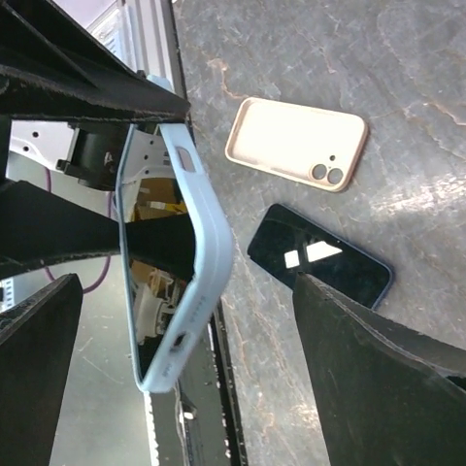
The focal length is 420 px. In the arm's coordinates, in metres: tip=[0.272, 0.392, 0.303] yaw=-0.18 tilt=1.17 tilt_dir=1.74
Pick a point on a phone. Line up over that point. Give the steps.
Phone: pixel (292, 248)
Where the gripper would land: (391, 292)
Error right in the image ~ -0.091 m
Error up in the image ~ 0.047 m
Image right, in the arm's axes = (cos(yaw), sin(yaw)) = (cos(-0.18), sin(-0.18)) = (0.984, -0.179)
Image up, in the arm's axes = (-sin(yaw), cos(yaw)) = (0.179, 0.984)
Move = error right * image right + error up * image up = -0.091 * (0.984, -0.179) + 0.047 * (0.179, 0.984) = (-0.081, 0.063) m
Target = tip + move = (0.272, 0.392) + (-0.081, 0.063) = (0.191, 0.455) m
Length of the move = sqrt((-0.081)**2 + 0.063**2) = 0.103 m
Lined up to begin with (within 0.02 m)? 0.103 >= 0.02, so no
